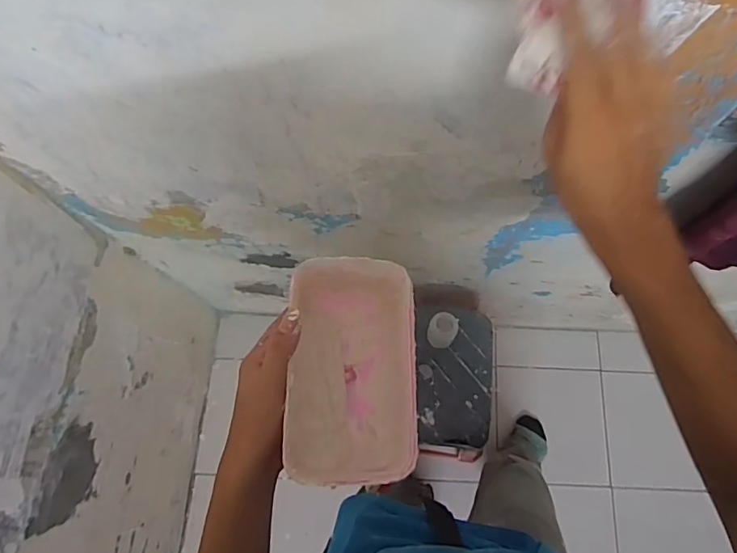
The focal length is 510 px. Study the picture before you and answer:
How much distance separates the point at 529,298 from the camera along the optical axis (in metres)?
1.348

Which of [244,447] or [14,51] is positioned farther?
[14,51]

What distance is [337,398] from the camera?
49.1 cm

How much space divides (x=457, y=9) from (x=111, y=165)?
0.526 meters

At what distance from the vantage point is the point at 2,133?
2.147ft

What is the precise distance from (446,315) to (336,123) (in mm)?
460

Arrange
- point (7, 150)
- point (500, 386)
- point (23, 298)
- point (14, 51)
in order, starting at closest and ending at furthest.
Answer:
point (14, 51) < point (7, 150) < point (23, 298) < point (500, 386)

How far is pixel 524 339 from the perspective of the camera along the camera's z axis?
54.99 inches

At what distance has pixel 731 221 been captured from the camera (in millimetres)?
534

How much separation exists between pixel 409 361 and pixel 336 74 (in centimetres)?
28.1

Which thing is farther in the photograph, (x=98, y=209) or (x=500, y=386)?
(x=500, y=386)

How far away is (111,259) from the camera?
97.2 cm

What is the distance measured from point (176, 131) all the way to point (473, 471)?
43.81 inches

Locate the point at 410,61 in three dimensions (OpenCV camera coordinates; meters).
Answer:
(0.040, -0.196, 0.446)

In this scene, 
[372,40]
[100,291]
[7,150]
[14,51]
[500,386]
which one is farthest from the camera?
[500,386]

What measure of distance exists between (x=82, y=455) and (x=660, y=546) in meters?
1.279

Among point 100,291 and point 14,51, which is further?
point 100,291

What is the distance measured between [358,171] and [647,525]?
1.200m

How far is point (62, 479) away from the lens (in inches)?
34.55

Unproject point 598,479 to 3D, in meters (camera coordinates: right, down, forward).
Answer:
(0.634, 0.553, 1.385)

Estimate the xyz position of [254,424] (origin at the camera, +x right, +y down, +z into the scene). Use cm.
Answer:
(-8.9, 11.8, 43.0)

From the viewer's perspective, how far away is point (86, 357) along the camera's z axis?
919 millimetres

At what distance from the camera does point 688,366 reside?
1.131 ft
